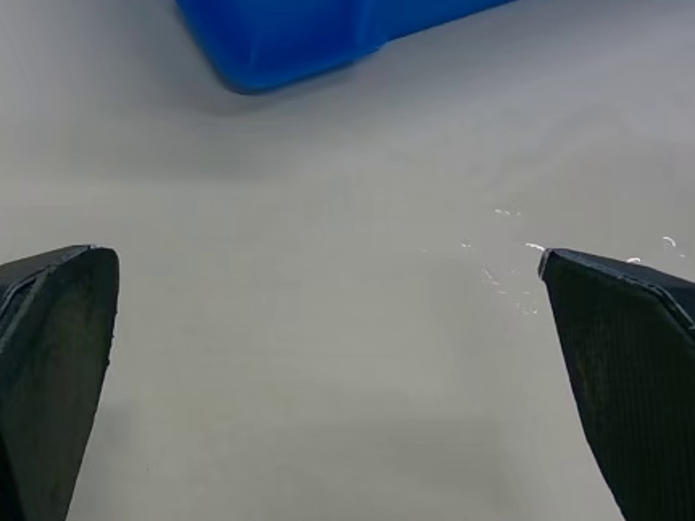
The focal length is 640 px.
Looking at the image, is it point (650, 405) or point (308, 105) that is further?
point (308, 105)

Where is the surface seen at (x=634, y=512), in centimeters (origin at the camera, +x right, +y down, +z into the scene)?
(3.4, 3.0, 7.8)

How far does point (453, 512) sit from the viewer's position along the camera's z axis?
0.114 meters

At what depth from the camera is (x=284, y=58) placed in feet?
0.573

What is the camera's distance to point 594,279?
8.7 centimetres

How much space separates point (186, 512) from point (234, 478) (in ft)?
0.036

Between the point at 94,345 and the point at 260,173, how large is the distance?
95 millimetres

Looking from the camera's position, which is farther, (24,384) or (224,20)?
(224,20)

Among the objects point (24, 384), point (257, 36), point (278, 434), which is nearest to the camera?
point (24, 384)

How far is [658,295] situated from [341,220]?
100 millimetres

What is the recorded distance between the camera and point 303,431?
12.8cm

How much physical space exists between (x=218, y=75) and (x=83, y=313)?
12.5 cm

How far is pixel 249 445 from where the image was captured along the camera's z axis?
0.410 ft

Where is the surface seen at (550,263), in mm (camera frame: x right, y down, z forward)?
(31, 1, 100)

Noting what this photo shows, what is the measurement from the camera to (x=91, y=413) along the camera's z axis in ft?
0.274

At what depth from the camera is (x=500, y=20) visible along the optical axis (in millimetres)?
216

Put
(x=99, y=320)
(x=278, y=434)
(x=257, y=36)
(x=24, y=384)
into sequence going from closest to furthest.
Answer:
1. (x=24, y=384)
2. (x=99, y=320)
3. (x=278, y=434)
4. (x=257, y=36)

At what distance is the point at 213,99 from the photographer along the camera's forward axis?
18.4 cm

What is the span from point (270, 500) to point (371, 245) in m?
0.069

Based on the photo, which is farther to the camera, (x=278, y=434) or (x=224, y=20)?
(x=224, y=20)

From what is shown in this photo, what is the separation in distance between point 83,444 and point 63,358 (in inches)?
0.57

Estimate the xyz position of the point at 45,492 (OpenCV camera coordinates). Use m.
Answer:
(-0.033, 0.026, 0.067)

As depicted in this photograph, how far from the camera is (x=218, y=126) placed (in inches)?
7.05
